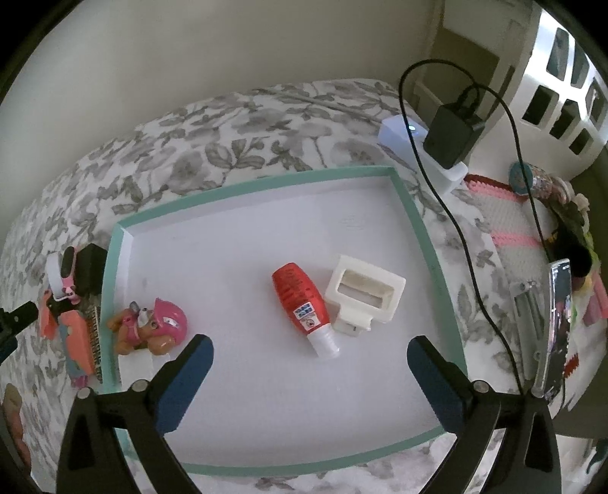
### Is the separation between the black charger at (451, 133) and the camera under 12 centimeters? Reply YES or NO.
NO.

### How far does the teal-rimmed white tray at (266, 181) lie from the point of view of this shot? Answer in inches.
7.7 inches.

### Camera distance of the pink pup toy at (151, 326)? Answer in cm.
13.9 centimeters.

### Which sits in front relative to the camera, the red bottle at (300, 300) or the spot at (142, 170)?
The red bottle at (300, 300).

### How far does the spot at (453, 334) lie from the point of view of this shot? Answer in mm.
149 millimeters.

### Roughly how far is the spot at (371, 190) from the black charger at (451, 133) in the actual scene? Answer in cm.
10.5 centimeters.

